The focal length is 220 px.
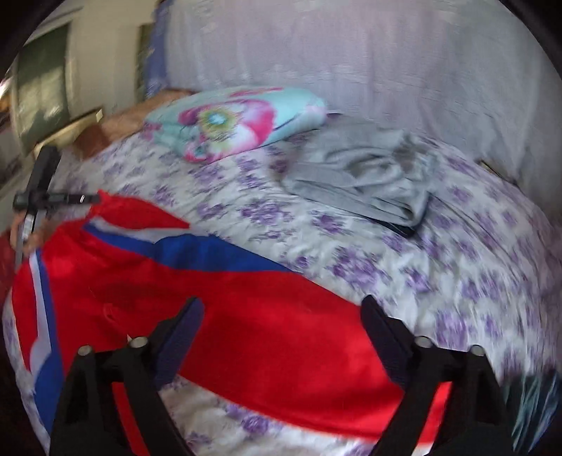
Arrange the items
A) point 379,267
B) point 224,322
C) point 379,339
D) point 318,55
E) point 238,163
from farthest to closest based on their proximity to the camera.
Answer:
point 318,55 → point 238,163 → point 379,267 → point 224,322 → point 379,339

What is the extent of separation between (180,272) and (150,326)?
2.73 inches

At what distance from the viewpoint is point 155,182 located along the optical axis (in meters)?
0.348

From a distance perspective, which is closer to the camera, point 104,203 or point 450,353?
point 450,353

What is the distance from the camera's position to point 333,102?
565mm

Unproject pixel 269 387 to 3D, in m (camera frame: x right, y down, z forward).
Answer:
(-0.010, 0.125, 0.152)

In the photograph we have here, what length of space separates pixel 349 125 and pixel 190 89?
2.952ft

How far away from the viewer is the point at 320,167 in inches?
12.94

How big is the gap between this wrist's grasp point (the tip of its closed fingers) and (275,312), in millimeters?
68

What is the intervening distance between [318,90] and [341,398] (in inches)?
29.16

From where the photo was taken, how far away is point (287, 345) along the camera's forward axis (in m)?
0.177

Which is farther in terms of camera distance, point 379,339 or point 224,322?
point 224,322

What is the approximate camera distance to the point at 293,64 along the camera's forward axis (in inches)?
21.02

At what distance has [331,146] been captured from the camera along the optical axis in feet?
1.146

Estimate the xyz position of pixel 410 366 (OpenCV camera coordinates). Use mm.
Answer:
(48, 48, 61)

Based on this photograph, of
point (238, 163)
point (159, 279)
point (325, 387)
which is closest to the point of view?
point (325, 387)

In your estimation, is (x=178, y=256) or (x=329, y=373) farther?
(x=178, y=256)

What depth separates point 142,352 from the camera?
0.061 meters

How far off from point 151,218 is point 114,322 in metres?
0.154

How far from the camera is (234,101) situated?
42.4 centimetres

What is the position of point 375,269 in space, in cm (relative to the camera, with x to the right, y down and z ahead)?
(11.9, 3.8, 25.6)

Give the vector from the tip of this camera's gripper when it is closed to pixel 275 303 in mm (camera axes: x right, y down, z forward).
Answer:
(-7, 23, 65)

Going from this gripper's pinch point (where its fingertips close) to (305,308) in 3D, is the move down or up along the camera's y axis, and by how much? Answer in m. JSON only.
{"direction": "down", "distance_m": 0.028}

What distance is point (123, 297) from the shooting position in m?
0.187

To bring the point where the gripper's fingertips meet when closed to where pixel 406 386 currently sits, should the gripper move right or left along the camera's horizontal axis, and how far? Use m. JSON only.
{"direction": "right", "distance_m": 0.044}

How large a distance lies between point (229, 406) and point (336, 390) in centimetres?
9.4

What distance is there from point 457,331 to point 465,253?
6.73 inches
